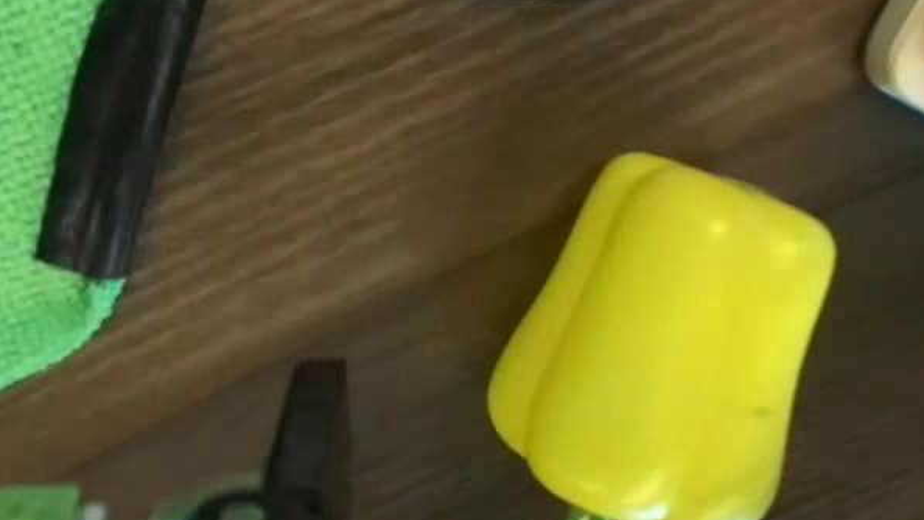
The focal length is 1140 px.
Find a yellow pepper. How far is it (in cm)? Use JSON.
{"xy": [640, 396], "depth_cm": 17.4}
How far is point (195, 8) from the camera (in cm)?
17.3
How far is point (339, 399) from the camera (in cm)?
13.9
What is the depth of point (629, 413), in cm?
17.4
